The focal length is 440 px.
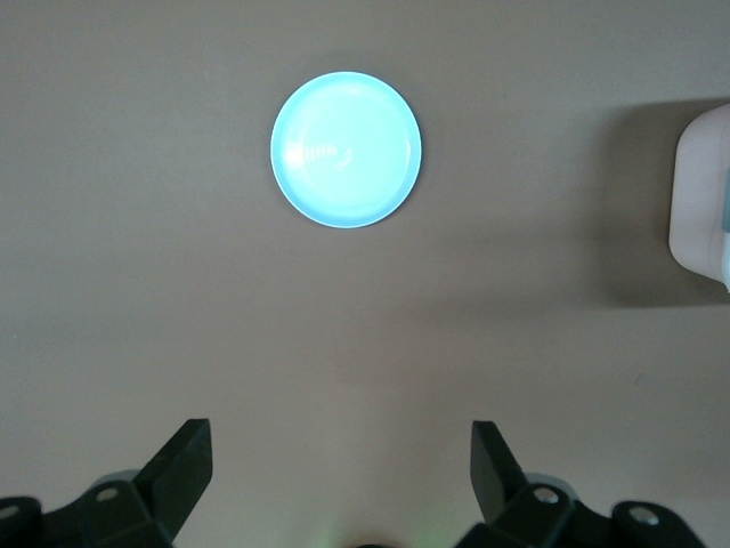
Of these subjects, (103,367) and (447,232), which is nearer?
(447,232)

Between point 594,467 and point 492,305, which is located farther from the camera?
point 594,467

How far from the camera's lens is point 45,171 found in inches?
22.77

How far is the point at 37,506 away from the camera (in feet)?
0.34

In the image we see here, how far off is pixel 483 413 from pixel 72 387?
596 mm

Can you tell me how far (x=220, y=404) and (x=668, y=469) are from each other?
653 mm

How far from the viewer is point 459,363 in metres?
0.61

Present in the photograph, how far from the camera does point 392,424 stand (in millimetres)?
632

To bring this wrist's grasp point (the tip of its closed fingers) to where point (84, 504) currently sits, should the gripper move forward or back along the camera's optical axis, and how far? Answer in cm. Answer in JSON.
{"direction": "back", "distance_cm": 6.5}

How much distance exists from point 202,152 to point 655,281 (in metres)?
0.61

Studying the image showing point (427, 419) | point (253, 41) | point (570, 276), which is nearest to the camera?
point (253, 41)

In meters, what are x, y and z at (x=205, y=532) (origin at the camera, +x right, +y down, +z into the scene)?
(-0.253, 0.395, 0.682)

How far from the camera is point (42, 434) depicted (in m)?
0.66

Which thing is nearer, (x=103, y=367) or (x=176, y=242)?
(x=176, y=242)

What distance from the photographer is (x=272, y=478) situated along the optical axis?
0.66 metres

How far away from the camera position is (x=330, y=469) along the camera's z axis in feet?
2.14

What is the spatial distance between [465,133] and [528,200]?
0.12 meters

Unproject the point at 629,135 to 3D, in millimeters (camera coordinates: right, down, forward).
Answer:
(322, -177, 541)

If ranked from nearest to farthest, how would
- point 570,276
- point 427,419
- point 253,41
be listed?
1. point 253,41
2. point 570,276
3. point 427,419

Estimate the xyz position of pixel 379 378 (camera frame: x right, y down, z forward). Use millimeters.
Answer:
(15, 139, 619)

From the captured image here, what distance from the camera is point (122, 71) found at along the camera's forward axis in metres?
0.55

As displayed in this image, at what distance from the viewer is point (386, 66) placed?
1.762 ft

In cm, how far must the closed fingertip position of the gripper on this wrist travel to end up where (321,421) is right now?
49.6

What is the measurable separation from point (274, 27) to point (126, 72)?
196 millimetres

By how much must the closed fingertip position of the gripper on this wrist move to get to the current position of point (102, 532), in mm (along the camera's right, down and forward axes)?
(-44, -10, -75)

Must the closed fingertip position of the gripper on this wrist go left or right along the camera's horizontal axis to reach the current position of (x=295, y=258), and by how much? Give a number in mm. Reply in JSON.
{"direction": "left", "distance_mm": 86}

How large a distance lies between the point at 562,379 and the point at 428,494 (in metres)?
0.26
